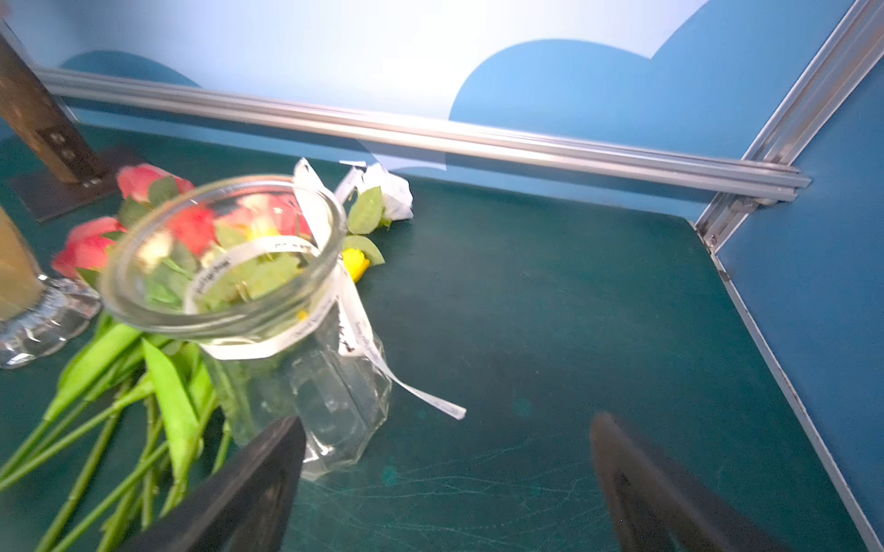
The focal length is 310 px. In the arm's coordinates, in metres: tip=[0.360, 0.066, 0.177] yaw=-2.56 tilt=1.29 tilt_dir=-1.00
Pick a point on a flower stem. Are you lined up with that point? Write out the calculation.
Flower stem: pixel (145, 464)
Where the gripper would land, going straight down: (430, 540)
Error right in the image ≈ -0.203 m
Error up in the image ≈ 0.032 m
Image right, in the arm's axes = (cos(yaw), sin(yaw)) = (cos(-2.56), sin(-2.56)) = (-0.836, -0.549)
Image up, in the arm's axes = (-sin(yaw), cos(yaw)) = (0.549, -0.836)
Move = error right · image right + error up · image up = -0.203 · (-0.836, -0.549) + 0.032 · (0.549, -0.836) = (0.187, 0.085) m
Goal = tip + move = (0.360, 0.066) + (0.187, 0.085) = (0.547, 0.151) m
Distance to move = √(0.187² + 0.085²) = 0.205 m
Lined up (within 0.02 m)? 0.205 ≥ 0.02, so no
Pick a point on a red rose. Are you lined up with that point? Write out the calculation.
Red rose: pixel (84, 254)
Where the gripper would land, going straight down: (430, 540)
Error right in the image ≈ -0.363 m
Error up in the image ≈ 0.197 m
Image right, in the arm's axes = (cos(yaw), sin(yaw)) = (cos(-2.56), sin(-2.56)) = (-0.836, -0.549)
Image up, in the arm's axes = (-sin(yaw), cos(yaw)) = (0.549, -0.836)
Move = error right · image right + error up · image up = -0.363 · (-0.836, -0.549) + 0.197 · (0.549, -0.836) = (0.412, 0.035) m
Goal = tip + move = (0.360, 0.066) + (0.412, 0.035) = (0.772, 0.101) m
Distance to move = √(0.412² + 0.035²) = 0.413 m
Lined up (within 0.02 m)? 0.413 ≥ 0.02, so no
